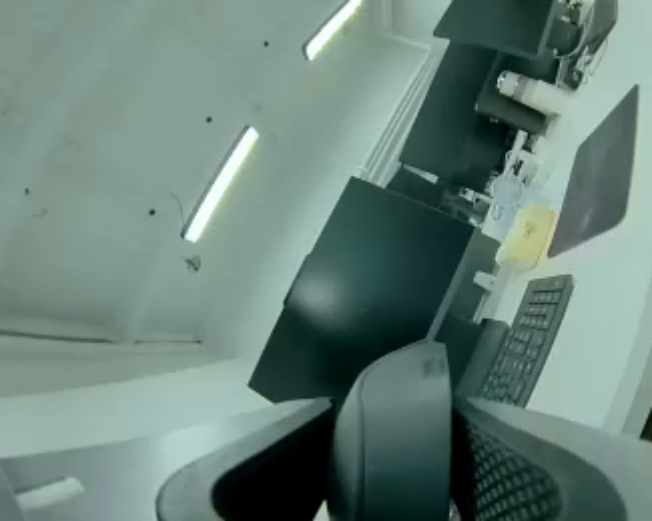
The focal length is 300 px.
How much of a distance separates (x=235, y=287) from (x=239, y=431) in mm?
3968

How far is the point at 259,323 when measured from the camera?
146.20 inches

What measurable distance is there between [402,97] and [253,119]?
1818mm

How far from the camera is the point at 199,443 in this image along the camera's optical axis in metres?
0.063

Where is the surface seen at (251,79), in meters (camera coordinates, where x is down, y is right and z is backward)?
(-1.799, -0.799, -2.801)

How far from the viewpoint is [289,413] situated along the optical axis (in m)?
0.082

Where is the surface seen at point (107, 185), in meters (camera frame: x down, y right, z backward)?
(-0.596, -1.824, -2.288)

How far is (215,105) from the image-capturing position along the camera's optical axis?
2.676 meters

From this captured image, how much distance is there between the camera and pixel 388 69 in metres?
3.555

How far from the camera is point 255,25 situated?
2.471m

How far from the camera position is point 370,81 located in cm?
360.5

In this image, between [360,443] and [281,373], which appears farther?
[281,373]

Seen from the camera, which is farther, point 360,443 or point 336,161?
point 336,161

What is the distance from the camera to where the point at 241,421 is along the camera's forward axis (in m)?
0.076

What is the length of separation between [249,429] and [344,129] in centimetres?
398.1

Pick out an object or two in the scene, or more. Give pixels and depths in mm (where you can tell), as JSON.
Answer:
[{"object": "dark mouse", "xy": [390, 487], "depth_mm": 64}, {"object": "keyboard", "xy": [514, 335]}]

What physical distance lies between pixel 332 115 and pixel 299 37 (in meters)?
1.065

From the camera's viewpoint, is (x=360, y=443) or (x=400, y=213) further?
(x=400, y=213)
